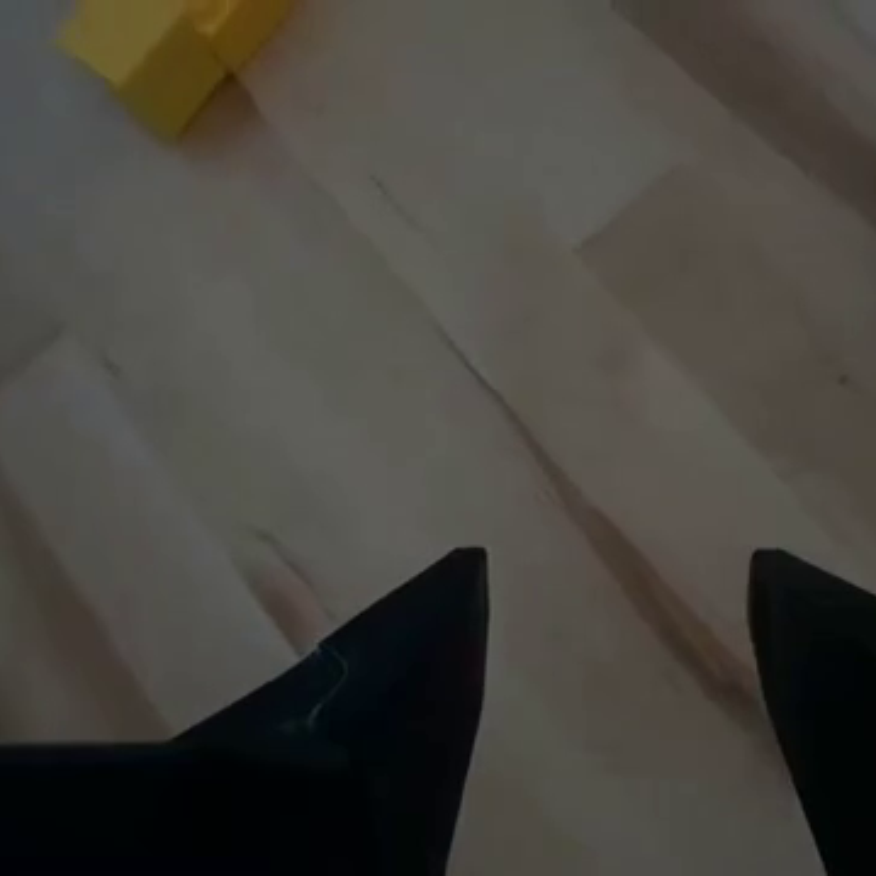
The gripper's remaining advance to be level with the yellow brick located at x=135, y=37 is 6.4 inches.
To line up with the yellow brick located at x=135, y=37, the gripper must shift left.
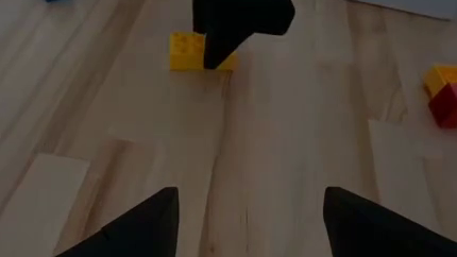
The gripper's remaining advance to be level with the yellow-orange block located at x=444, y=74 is 10.3 inches.
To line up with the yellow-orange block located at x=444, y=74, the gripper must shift right.
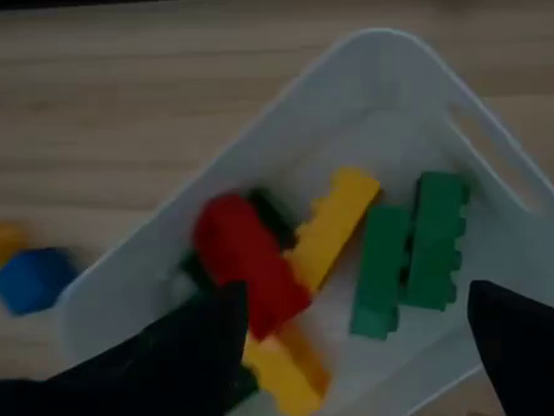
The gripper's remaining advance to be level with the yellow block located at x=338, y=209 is 3.7 inches.
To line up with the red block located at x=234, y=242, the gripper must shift left.
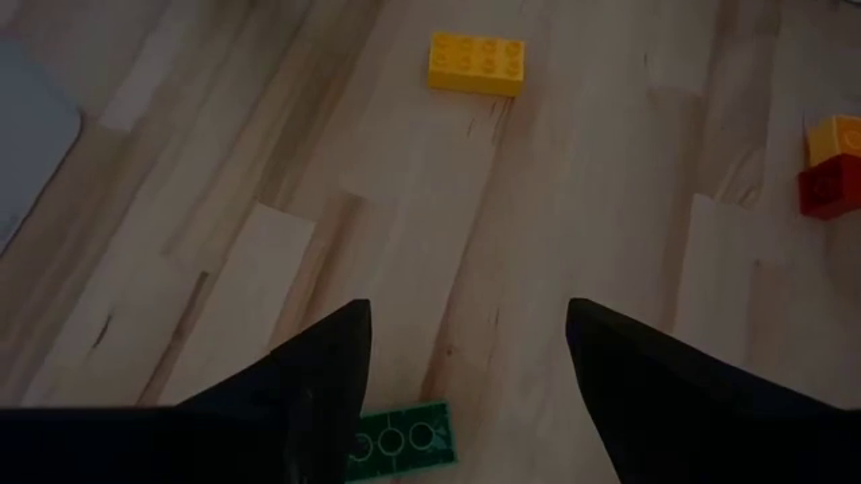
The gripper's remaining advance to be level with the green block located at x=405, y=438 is 3.1 inches.
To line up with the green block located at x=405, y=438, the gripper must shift left.
